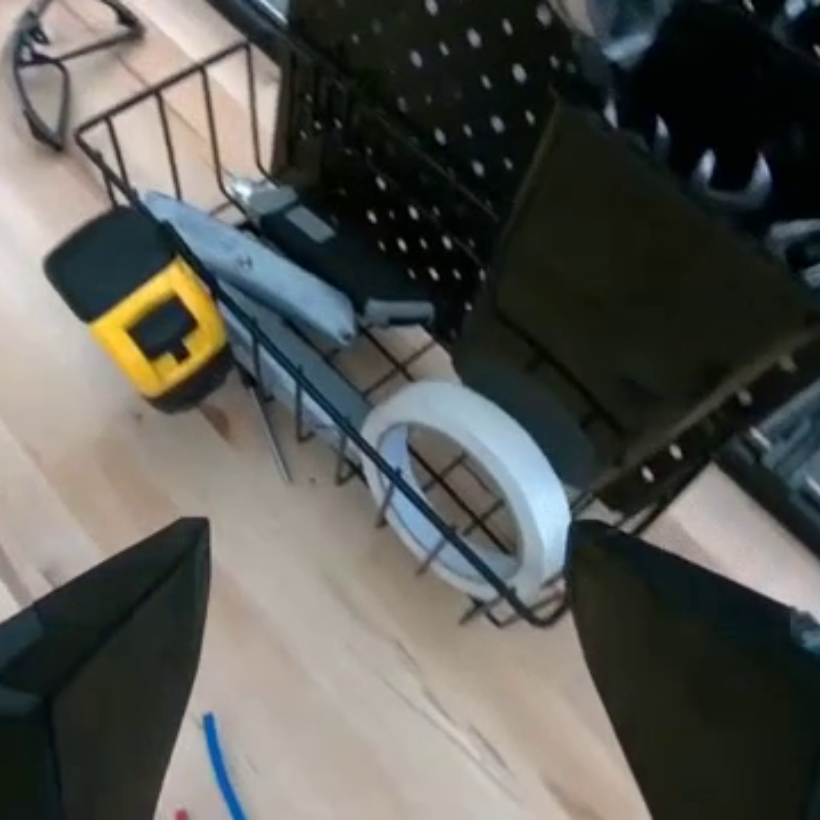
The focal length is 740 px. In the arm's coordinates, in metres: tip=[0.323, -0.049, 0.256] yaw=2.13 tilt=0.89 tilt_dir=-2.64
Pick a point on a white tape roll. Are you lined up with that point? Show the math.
White tape roll: pixel (465, 493)
Going straight down, the gripper lands at: (304, 746)
Error right in the image ≈ 0.084 m
Error up in the image ≈ 0.125 m
Image right, in the arm's axes = (cos(yaw), sin(yaw)) = (cos(2.13), sin(2.13)) = (-0.531, 0.848)
Image up, in the arm's axes = (-sin(yaw), cos(yaw)) = (-0.848, -0.531)
Move = error right × image right + error up × image up = 0.084 × (-0.531, 0.848) + 0.125 × (-0.848, -0.531) = (-0.151, 0.005) m
Goal = tip + move = (0.323, -0.049) + (-0.151, 0.005) = (0.172, -0.044) m
Distance to move = √((-0.151)² + 0.005²) = 0.151 m
Lined up (within 0.02 m)? 0.151 ≥ 0.02, so no
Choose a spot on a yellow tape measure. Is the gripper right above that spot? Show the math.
Yellow tape measure: pixel (146, 320)
Going straight down, the gripper lands at: (304, 746)
Error right in the image ≈ -0.071 m
Error up in the image ≈ 0.143 m
Image right, in the arm's axes = (cos(yaw), sin(yaw)) = (cos(2.13), sin(2.13)) = (-0.531, 0.848)
Image up, in the arm's axes = (-sin(yaw), cos(yaw)) = (-0.848, -0.531)
Move = error right × image right + error up × image up = -0.071 × (-0.531, 0.848) + 0.143 × (-0.848, -0.531) = (-0.084, -0.136) m
Goal = tip + move = (0.323, -0.049) + (-0.084, -0.136) = (0.239, -0.185) m
Distance to move = √((-0.084)² + (-0.136)²) = 0.160 m
Lined up (within 0.02 m)? 0.160 ≥ 0.02, so no
